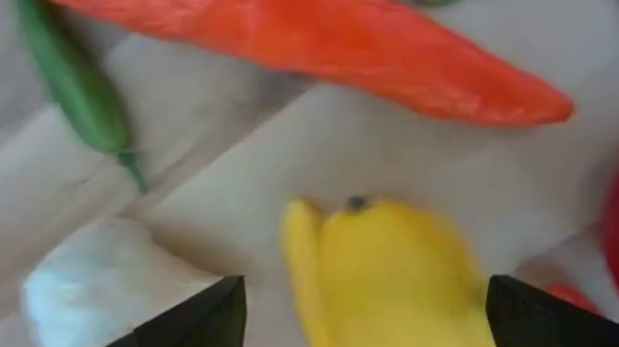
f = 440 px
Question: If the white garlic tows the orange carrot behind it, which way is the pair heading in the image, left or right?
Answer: Left

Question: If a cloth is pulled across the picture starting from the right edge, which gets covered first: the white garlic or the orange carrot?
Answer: The orange carrot

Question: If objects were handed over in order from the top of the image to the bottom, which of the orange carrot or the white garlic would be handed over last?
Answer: The white garlic

